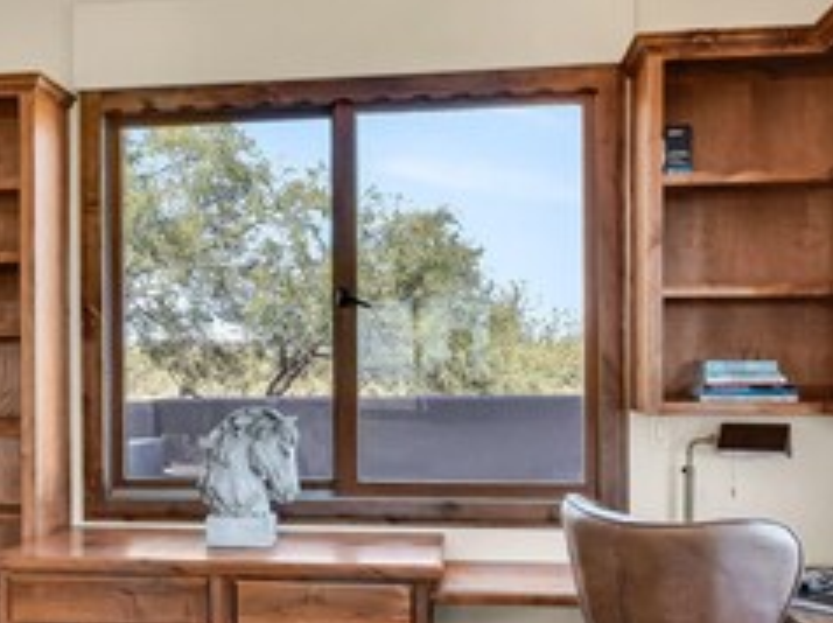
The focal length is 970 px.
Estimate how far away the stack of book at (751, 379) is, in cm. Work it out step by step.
Edges: (691, 387), (798, 388)
Real size ≈ 31.7 cm
Apparent size = sqrt((798 - 691)^2 + (388 - 387)^2) = 107 px
Depth = focal length * real size / apparent size = 970 * 31.7 / 107 = 287.4 cm
